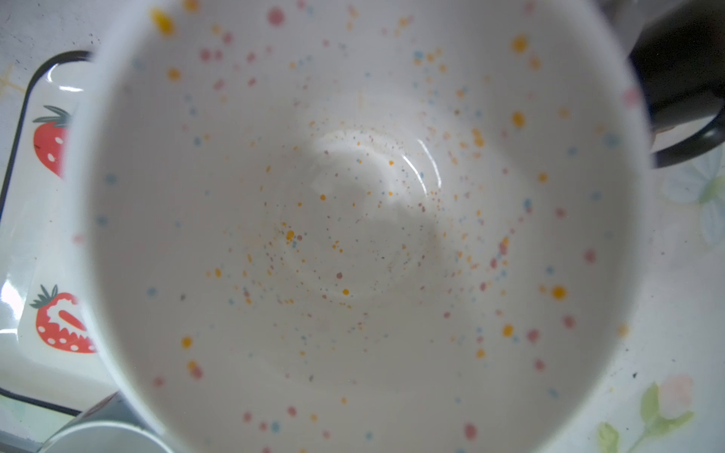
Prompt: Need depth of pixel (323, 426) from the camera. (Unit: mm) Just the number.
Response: 64

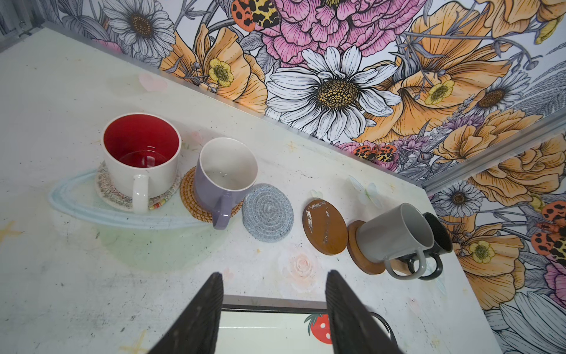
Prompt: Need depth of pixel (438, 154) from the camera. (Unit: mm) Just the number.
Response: 676

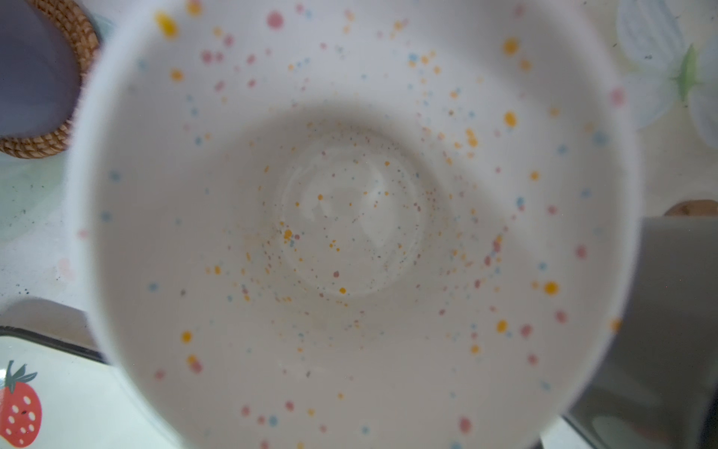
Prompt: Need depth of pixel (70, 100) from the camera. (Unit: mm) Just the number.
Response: 161

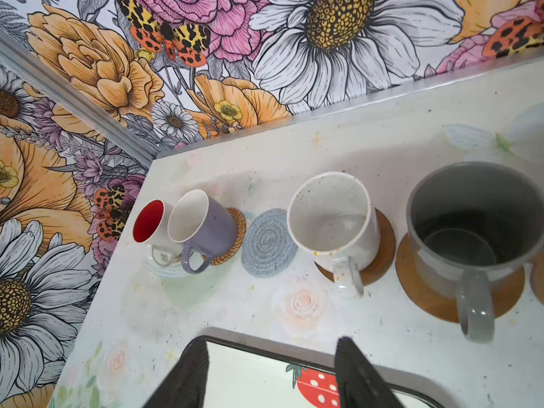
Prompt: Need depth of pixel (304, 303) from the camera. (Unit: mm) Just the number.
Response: 329

